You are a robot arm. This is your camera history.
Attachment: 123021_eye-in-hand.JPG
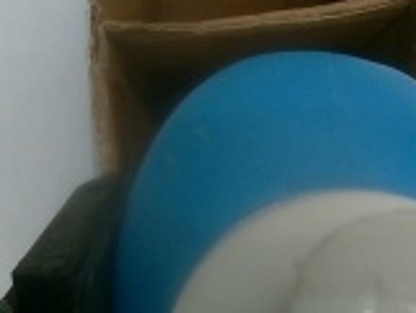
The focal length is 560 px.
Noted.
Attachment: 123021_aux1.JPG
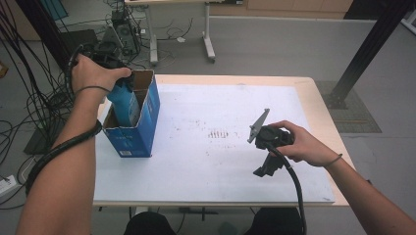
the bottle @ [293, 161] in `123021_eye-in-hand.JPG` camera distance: 7.3 cm
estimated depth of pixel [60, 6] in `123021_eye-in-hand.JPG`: 33.9 cm
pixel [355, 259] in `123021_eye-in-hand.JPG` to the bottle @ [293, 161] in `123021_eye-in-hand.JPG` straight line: 1.9 cm
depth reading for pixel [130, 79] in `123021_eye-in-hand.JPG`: 19.7 cm
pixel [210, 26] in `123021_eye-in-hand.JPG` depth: 16.2 cm
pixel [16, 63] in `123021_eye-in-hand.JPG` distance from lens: 34.0 cm
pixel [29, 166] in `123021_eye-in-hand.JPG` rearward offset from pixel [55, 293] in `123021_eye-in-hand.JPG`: 26.6 cm
